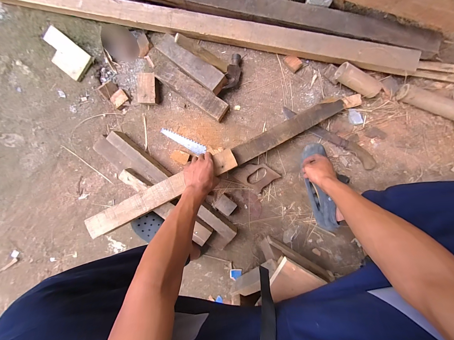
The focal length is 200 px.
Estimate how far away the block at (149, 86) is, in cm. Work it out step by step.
Endpoints: (147, 72), (148, 104)
Actual size ≈ 11.0 cm
Size in the image = √((148 − 147)² + (104 − 72)²) = 32 px
Distance = focal length × actual size / size in the image = 200 × 11.0 / 32 = 68.8 cm
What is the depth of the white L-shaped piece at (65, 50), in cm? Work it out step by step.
Endpoints: (43, 36), (86, 71)
Actual size ≈ 19.4 cm
Size in the image = √((86 − 43)² + (71 − 36)²) = 55 px
Distance = focal length × actual size / size in the image = 200 × 19.4 / 55 = 70.5 cm
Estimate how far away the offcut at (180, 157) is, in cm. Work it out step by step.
Endpoints: (171, 153), (188, 160)
Actual size ≈ 6.6 cm
Size in the image = √((188 − 171)² + (160 − 153)²) = 18 px
Distance = focal length × actual size / size in the image = 200 × 6.6 / 18 = 73.3 cm
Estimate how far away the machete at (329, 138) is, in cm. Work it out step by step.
Endpoints: (284, 107), (376, 166)
Actual size ≈ 37.2 cm
Size in the image = √((376 − 284)² + (166 − 107)²) = 109 px
Distance = focal length × actual size / size in the image = 200 × 37.2 / 109 = 68.3 cm
